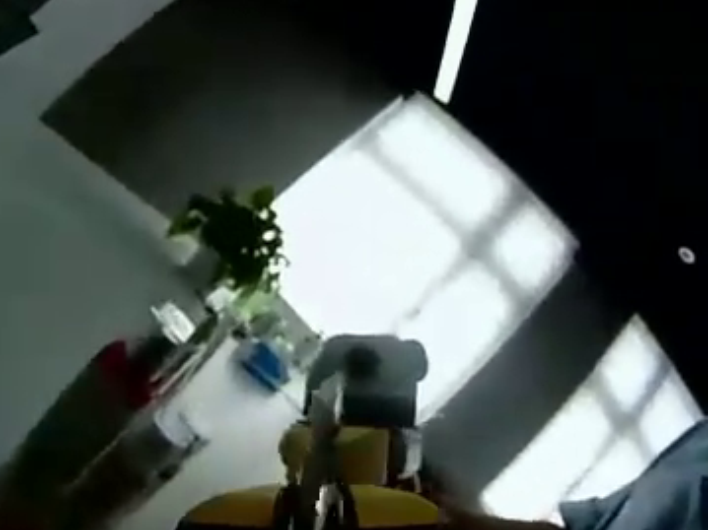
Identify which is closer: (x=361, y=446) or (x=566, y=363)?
(x=361, y=446)

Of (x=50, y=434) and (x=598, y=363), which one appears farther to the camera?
(x=598, y=363)

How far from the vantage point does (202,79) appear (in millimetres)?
2742

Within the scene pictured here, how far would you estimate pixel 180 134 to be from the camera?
105.68 inches

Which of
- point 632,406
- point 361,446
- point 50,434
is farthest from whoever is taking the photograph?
point 632,406

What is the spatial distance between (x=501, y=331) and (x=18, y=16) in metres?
3.428

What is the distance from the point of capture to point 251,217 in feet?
4.264

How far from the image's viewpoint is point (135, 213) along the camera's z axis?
128.3 cm

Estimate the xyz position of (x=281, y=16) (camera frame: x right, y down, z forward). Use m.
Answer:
(-0.541, -2.015, 2.912)

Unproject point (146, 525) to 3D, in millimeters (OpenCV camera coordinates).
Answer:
(-165, 209, 259)

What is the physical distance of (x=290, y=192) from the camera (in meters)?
2.763

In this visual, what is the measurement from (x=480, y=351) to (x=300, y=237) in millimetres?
1371

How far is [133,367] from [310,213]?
2.576m

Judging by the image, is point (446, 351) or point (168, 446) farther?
point (446, 351)

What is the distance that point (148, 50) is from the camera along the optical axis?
2657 millimetres

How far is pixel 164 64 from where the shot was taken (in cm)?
268.3

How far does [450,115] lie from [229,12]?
192.0cm

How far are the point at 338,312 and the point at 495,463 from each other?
4.679 ft

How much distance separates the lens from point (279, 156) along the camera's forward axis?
279.0 centimetres

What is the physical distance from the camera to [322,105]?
9.452ft

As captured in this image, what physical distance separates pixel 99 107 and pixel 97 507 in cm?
322.9

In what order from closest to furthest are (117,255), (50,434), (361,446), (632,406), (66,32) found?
(361,446) < (50,434) < (117,255) < (66,32) < (632,406)

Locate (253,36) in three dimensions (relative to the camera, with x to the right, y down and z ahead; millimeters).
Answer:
(-742, -1799, 2849)
